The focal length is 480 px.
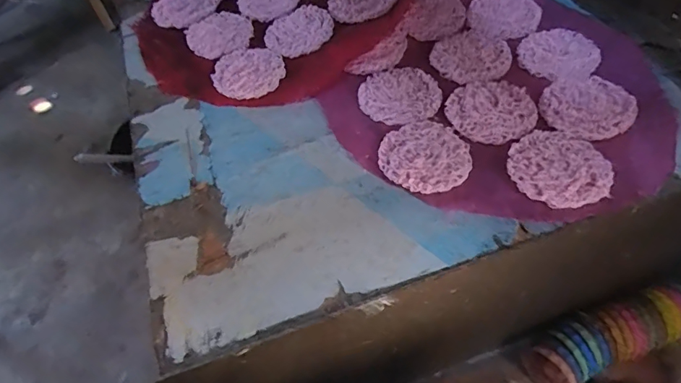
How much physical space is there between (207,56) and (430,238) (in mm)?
338

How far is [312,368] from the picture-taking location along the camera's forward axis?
409mm

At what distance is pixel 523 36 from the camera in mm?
518

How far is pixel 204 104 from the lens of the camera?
51.0 centimetres

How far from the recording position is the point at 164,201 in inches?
16.95

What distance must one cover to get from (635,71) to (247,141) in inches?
15.15

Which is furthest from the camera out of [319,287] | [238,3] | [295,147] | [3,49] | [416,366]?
[3,49]

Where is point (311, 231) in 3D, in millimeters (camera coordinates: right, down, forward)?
(-23, 33, 394)

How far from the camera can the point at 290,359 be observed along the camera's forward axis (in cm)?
37.8

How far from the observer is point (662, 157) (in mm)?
406

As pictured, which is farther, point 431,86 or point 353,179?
point 431,86

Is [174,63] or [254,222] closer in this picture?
[254,222]

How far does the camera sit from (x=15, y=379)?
1335 millimetres

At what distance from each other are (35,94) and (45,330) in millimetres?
1371

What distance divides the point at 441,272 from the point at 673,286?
0.340m

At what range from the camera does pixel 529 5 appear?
1.786ft

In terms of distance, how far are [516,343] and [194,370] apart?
37.2 centimetres

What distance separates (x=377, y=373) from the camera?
48.9cm

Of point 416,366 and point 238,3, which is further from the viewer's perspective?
point 238,3

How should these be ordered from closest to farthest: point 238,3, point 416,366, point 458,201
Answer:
1. point 458,201
2. point 416,366
3. point 238,3

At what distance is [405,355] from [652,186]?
0.265m

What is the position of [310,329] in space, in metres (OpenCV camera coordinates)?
(-0.022, 0.101, 0.352)

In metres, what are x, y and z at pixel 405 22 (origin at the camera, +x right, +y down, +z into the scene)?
(0.073, -0.191, 0.544)
